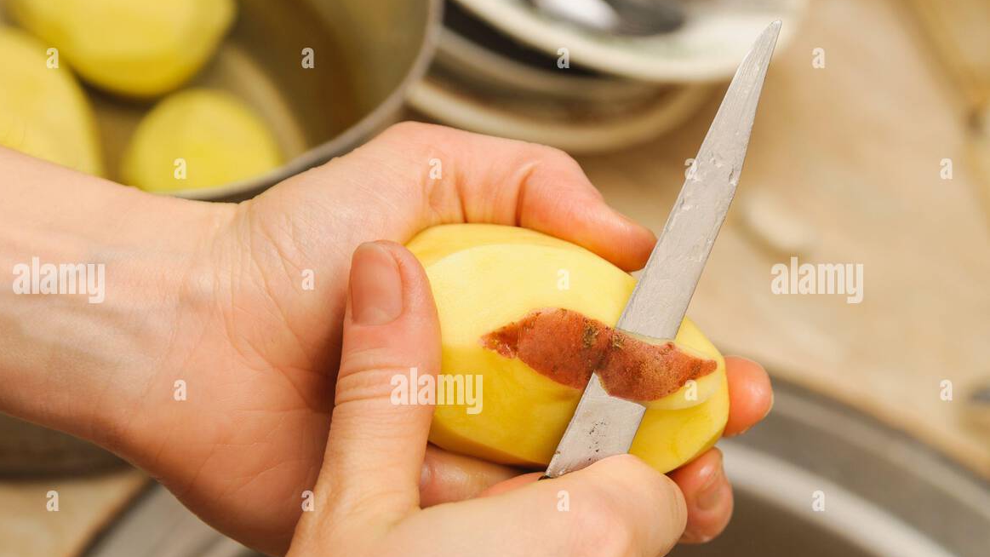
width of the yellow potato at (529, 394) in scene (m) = 0.063
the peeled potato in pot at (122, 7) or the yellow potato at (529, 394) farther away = peeled potato in pot
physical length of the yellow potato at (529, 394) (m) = 0.097
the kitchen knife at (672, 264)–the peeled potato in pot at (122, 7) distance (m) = 0.224
